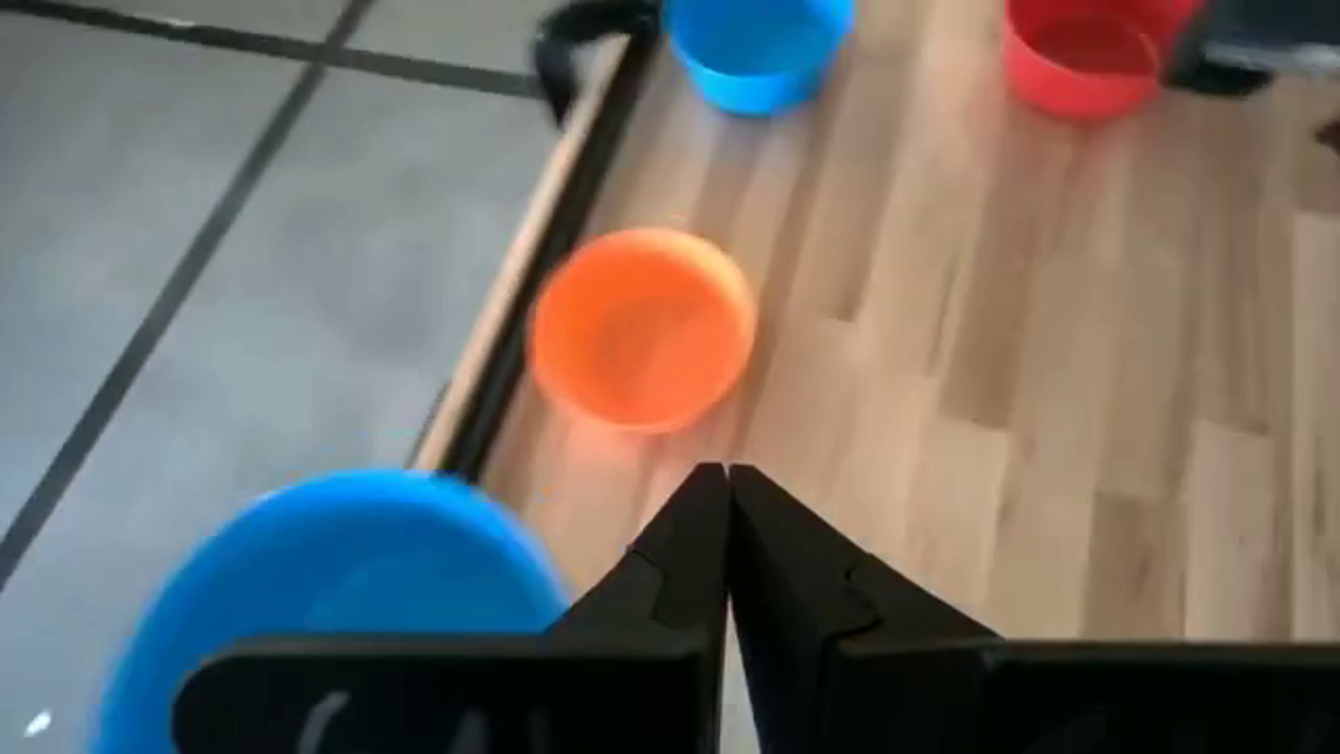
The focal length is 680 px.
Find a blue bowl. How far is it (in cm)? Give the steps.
Position in the image: (756, 45)
Endpoints: (681, 57), (832, 57)
Span in pixels = 832 - 681 = 151 px
Real span ≈ 9.7 cm
Distance from the camera = focal length · real span / span in pixels = 680 · 9.7 / 151 = 43.7 cm
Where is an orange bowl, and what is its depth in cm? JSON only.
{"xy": [643, 321], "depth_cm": 41.1}
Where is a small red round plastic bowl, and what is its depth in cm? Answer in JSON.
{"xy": [1085, 49], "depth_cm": 44.1}
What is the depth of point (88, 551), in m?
1.300
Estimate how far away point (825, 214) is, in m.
0.429
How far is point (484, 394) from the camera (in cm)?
40.6
